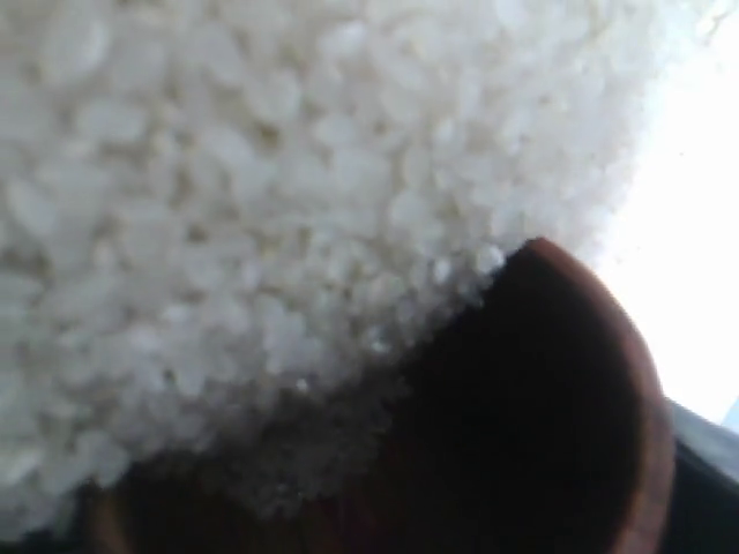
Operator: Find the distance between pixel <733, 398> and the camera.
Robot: I'd say 30.9 centimeters.
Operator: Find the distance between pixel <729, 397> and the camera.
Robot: I'd say 30.2 centimeters.
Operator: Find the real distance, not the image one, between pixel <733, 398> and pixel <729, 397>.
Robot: It comes to 0.9 centimeters.
